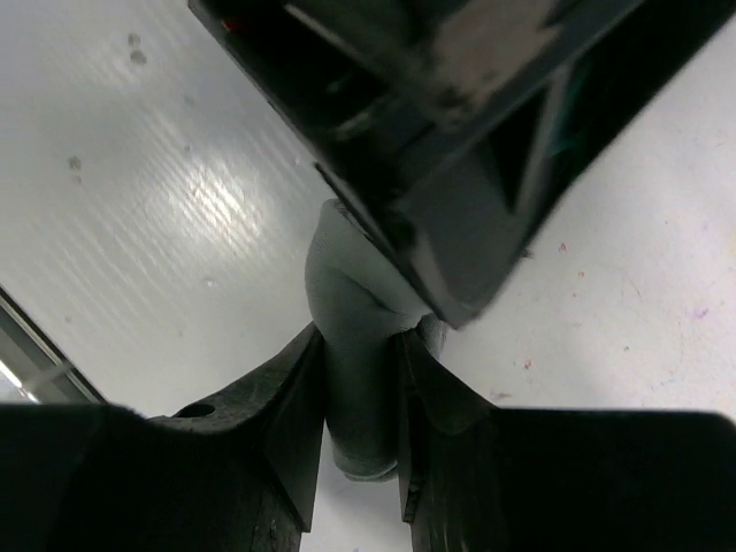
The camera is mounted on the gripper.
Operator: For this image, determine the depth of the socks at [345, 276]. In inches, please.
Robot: 4.6 inches
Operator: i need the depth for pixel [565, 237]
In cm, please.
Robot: 15.4 centimetres
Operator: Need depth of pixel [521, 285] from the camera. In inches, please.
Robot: 6.1 inches
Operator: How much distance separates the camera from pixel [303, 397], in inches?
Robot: 3.9 inches
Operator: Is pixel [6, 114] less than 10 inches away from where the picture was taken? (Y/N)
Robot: Y
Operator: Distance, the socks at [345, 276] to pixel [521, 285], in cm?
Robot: 6.9 centimetres
